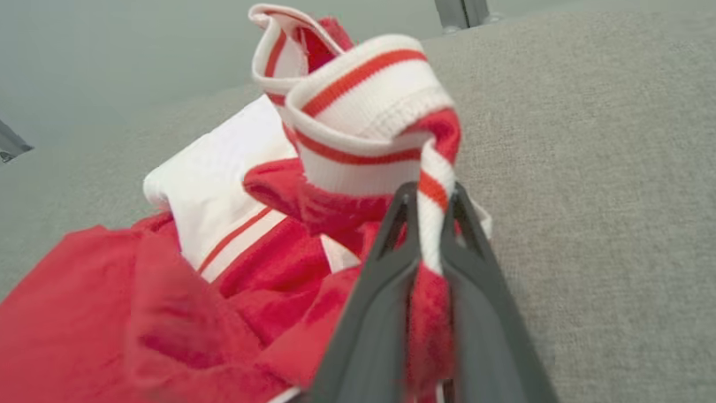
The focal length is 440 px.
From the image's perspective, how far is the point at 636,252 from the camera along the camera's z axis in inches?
6.02

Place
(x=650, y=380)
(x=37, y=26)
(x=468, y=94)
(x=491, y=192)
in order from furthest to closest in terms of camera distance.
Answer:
(x=37, y=26) → (x=468, y=94) → (x=491, y=192) → (x=650, y=380)

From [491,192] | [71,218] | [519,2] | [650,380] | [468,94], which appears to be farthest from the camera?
[519,2]

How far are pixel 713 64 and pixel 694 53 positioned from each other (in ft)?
0.046

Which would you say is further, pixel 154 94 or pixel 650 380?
pixel 154 94

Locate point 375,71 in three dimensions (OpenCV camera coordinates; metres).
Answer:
(0.004, -0.030, 0.099)

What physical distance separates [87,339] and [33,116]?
101.9cm

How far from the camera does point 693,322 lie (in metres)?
0.131

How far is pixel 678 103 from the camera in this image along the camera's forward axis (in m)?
0.189

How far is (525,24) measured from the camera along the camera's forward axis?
12.39 inches

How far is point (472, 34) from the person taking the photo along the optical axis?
1.087ft

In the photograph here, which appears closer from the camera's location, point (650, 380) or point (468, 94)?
point (650, 380)

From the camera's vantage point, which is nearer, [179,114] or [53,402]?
[53,402]

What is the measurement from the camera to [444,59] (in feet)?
1.027

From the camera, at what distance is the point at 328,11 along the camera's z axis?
648mm

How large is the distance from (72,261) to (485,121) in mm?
207

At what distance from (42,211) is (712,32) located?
1.641 feet

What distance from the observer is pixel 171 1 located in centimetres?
69.9

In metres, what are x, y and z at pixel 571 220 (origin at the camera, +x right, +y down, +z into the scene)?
(0.089, 0.008, 0.172)

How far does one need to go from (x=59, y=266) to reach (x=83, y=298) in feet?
0.099

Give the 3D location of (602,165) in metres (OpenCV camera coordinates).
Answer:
(0.110, -0.015, 0.183)

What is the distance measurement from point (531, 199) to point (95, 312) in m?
0.181

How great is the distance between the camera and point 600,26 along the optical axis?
0.262m
